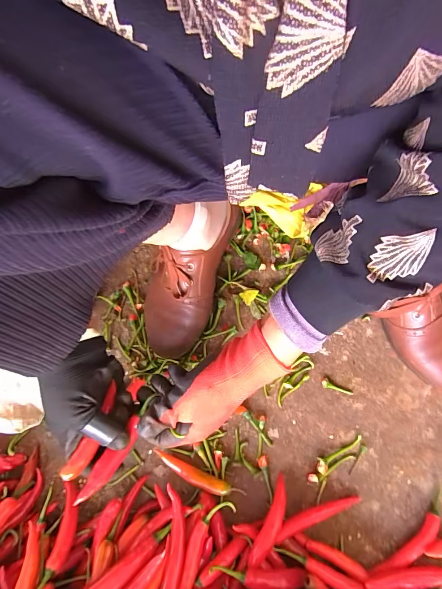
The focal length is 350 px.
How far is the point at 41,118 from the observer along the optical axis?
12.8 centimetres

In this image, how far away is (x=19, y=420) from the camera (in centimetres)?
39.7

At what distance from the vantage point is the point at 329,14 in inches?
4.89

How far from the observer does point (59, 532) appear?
370 millimetres

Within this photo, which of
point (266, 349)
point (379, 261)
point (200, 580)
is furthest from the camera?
point (200, 580)

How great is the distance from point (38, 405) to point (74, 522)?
138 mm

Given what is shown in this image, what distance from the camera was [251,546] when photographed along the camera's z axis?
354 millimetres

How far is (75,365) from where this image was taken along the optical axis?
0.32 metres

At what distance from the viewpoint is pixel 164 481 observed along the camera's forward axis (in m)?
0.41

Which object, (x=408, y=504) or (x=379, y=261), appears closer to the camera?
(x=379, y=261)

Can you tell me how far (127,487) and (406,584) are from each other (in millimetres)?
317

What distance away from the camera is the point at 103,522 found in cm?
37.4

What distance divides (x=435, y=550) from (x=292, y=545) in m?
0.15

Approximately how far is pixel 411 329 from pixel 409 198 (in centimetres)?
21.4

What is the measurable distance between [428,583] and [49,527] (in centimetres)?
40.6

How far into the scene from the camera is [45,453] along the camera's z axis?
1.422ft

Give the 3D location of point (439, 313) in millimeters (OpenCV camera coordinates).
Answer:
(253, 24, 384)

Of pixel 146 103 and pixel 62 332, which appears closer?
pixel 146 103

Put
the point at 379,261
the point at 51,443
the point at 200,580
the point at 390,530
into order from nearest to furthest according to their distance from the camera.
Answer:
the point at 379,261 → the point at 200,580 → the point at 390,530 → the point at 51,443

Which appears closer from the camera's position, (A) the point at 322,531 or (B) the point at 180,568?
(B) the point at 180,568

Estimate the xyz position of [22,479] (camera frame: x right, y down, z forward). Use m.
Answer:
(-0.234, 0.222, 0.415)

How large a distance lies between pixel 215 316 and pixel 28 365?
25.7cm

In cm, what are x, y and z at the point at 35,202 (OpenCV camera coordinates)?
(-7.7, -3.7, 15.0)
